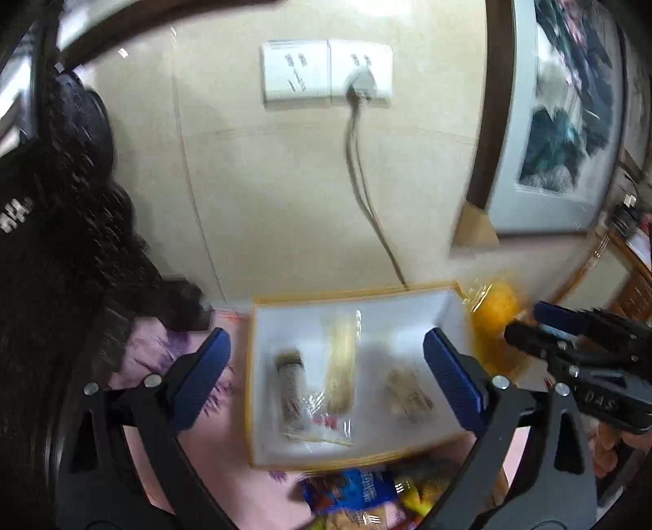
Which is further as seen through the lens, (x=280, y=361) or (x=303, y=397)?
(x=280, y=361)

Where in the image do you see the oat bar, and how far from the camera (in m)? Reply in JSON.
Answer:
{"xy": [340, 367], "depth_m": 0.369}

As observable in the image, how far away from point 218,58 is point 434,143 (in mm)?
345

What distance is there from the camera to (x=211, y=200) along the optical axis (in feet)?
1.178

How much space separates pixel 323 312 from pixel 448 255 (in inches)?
12.24

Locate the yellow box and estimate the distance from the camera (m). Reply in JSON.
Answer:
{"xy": [408, 452], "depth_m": 0.182}

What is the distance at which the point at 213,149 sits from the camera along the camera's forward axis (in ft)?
1.017

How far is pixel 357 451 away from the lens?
0.269 meters

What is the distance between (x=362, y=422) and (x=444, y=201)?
0.392 meters

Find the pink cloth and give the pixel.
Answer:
[204, 469]

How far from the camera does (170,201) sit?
0.347m

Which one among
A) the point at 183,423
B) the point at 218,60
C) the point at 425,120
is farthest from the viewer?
the point at 425,120

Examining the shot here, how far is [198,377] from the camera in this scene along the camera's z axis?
81mm

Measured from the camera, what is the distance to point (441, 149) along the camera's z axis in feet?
1.141

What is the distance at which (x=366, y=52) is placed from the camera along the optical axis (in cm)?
24.6

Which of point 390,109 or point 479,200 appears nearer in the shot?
point 390,109

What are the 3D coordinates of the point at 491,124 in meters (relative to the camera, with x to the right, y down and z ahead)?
(0.269, -0.218, 0.297)

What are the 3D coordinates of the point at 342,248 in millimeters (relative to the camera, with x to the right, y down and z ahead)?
(29, -19, 450)

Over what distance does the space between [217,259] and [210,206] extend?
0.107 metres

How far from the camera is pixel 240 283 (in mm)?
473
